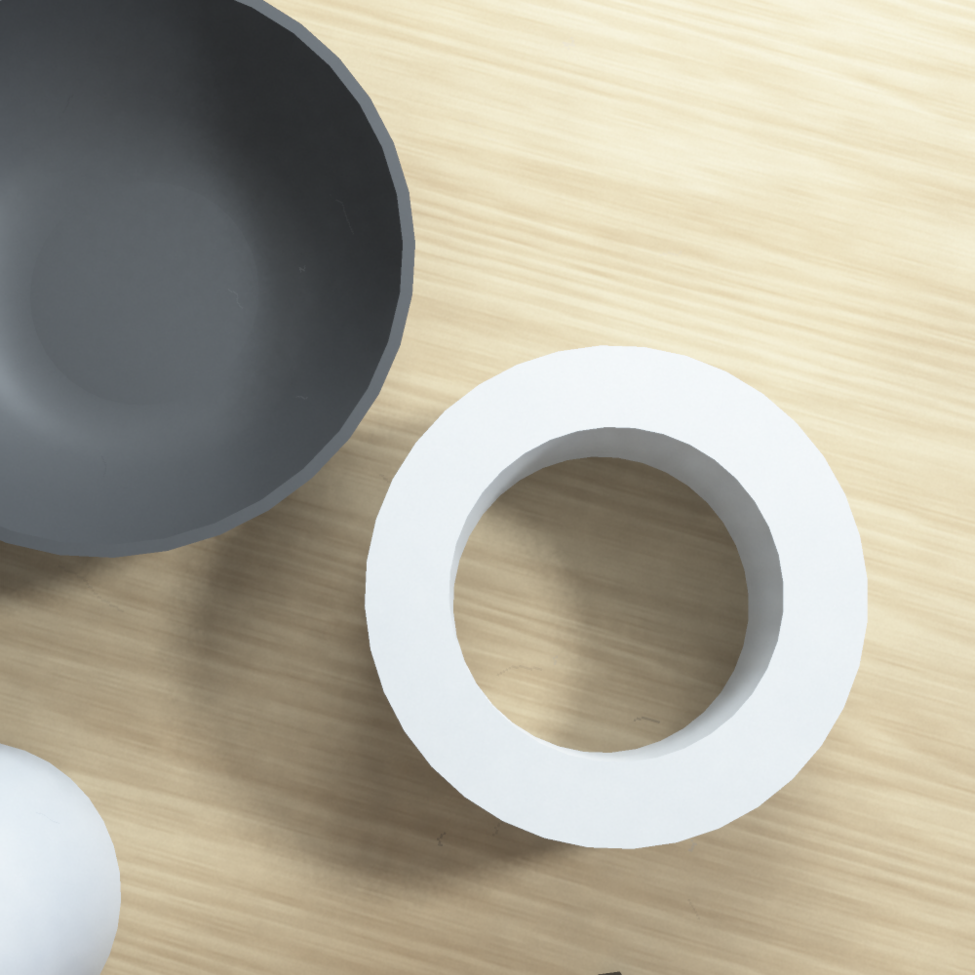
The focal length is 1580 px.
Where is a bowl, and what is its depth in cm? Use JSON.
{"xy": [184, 267], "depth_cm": 41.2}
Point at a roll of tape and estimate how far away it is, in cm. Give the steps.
Location: (767, 530)
Endpoints: (607, 847), (624, 346)
Size in pixels = sqrt((624 - 607)**2 + (847 - 346)**2) = 501 px
Real size ~ 11.4 cm
Distance from the camera = focal length * real size / size in pixels = 1580 * 11.4 / 501 = 36.0 cm
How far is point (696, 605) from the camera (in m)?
0.41
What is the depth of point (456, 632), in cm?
40.4
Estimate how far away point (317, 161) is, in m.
0.40
